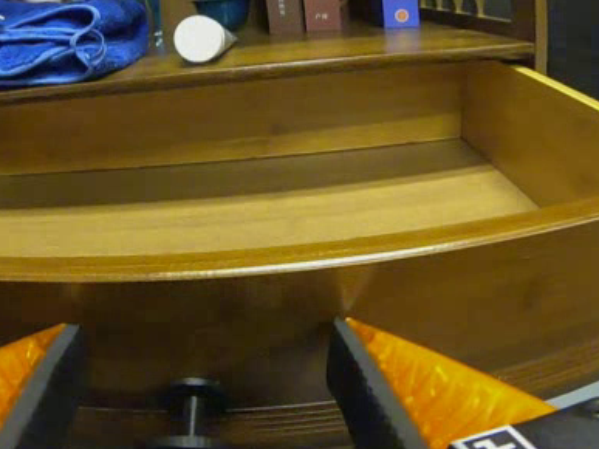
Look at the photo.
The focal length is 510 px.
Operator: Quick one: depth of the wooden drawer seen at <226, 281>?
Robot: 13.5 centimeters
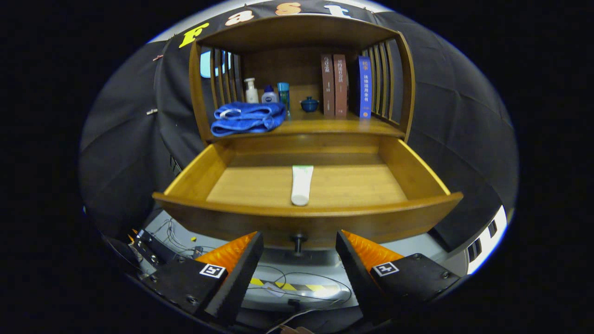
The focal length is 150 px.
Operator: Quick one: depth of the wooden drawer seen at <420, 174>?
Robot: 24.2 centimeters
